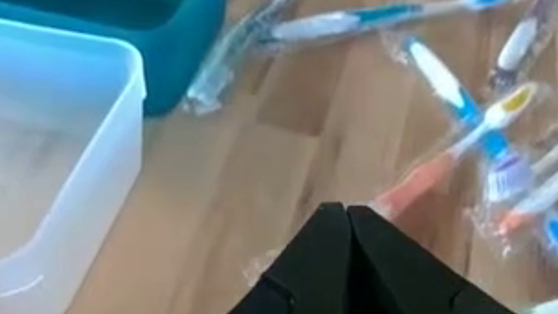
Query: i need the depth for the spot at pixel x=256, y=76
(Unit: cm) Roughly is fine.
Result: 37
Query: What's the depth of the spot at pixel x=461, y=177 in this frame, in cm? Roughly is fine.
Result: 32
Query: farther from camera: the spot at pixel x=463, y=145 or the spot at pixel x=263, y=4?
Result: spot at pixel x=263, y=4
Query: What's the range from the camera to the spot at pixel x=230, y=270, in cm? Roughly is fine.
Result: 28
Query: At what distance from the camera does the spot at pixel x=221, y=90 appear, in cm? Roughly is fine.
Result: 35
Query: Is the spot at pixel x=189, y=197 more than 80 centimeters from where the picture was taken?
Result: Nope.
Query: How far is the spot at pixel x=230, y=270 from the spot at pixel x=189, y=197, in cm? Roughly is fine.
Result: 5
